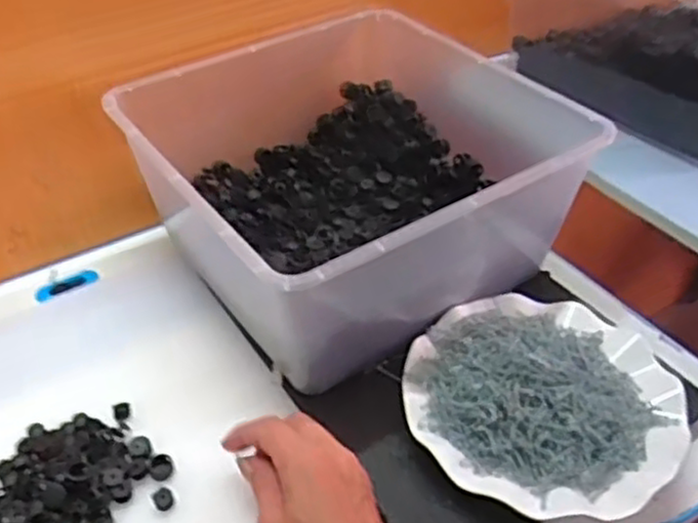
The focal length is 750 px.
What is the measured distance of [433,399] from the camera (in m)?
0.519

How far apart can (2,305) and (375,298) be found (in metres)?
0.350

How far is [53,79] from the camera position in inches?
24.47

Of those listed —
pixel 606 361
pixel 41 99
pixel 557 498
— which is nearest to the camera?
pixel 557 498

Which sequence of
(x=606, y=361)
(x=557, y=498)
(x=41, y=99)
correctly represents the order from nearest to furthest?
(x=557, y=498) < (x=606, y=361) < (x=41, y=99)

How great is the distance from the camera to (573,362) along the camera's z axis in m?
0.532

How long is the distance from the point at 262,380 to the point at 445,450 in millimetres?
149

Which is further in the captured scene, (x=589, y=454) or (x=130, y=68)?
(x=130, y=68)

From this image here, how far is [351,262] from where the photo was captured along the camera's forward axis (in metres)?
0.456

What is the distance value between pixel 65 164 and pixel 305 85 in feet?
0.784

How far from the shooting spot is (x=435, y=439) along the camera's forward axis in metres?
0.505

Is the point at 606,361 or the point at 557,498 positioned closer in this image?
the point at 557,498

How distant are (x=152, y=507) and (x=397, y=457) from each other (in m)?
0.166

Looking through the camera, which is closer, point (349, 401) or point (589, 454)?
point (589, 454)

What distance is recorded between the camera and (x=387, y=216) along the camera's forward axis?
0.690m

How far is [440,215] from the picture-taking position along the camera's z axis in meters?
0.490

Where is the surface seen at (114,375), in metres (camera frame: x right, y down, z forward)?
(-0.181, 0.088, 0.575)

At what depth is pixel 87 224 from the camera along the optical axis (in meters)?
0.699

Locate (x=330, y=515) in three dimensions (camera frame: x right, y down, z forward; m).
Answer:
(-0.010, 0.142, 0.422)

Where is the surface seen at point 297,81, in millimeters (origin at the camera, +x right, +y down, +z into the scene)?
(-50, -174, 726)

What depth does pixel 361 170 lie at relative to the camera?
733mm

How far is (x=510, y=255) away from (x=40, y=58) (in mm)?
420

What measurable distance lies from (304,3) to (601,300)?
1.266 ft
